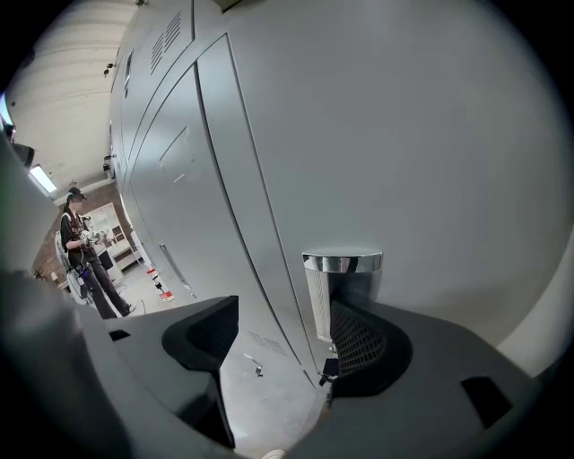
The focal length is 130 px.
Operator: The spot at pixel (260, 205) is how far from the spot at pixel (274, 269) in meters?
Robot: Around 0.048 metres, point to point.
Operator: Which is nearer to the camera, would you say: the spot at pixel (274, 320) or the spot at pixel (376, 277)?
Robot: The spot at pixel (376, 277) is nearer.
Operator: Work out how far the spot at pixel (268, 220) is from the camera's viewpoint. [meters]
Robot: Its depth is about 0.082 metres.
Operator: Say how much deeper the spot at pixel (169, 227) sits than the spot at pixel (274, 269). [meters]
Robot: Close to 0.055 metres.
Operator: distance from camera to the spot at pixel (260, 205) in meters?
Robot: I'd estimate 0.080 metres.
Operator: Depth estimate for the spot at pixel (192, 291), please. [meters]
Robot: Estimated at 0.233 metres.
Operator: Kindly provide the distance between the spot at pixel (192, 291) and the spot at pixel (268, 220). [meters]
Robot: The distance is about 0.270 metres.
